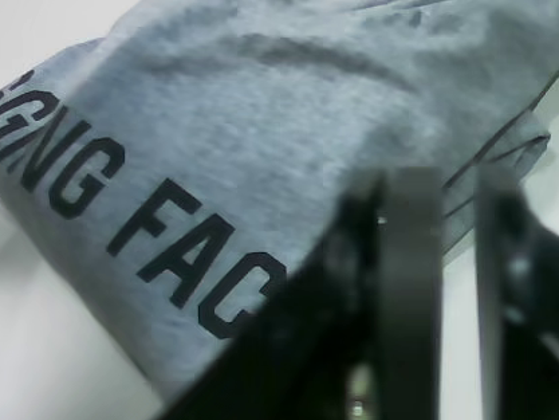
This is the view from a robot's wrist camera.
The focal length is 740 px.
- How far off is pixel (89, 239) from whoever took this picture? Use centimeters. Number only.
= 28.6
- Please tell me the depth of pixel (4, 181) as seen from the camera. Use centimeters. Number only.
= 31.5
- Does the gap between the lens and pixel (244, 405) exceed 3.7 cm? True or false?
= true
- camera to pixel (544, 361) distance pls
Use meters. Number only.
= 0.077
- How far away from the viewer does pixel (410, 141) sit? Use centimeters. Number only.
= 26.9
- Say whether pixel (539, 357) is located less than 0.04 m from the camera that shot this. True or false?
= false
